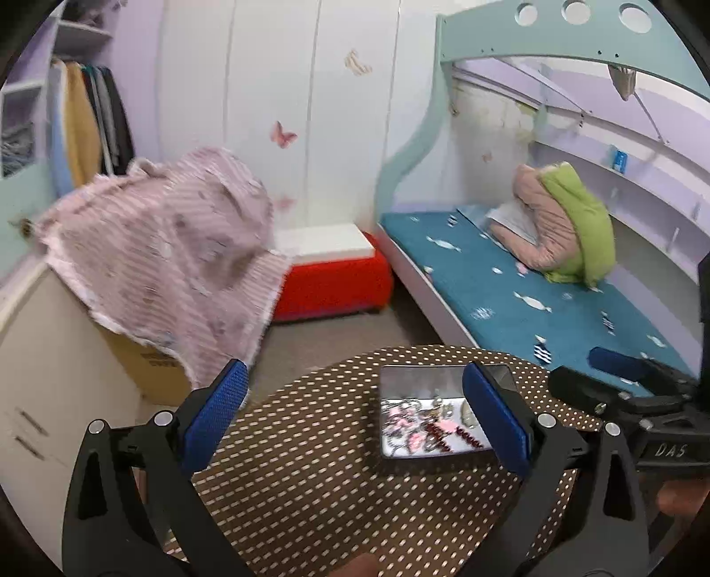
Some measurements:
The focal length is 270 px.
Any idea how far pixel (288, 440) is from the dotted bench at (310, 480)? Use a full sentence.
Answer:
The real-world distance between pixel (288, 440) and the dotted bench at (310, 480) is approximately 5.0 cm.
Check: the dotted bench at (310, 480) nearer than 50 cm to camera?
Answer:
Yes.
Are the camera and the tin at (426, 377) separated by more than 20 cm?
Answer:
Yes.
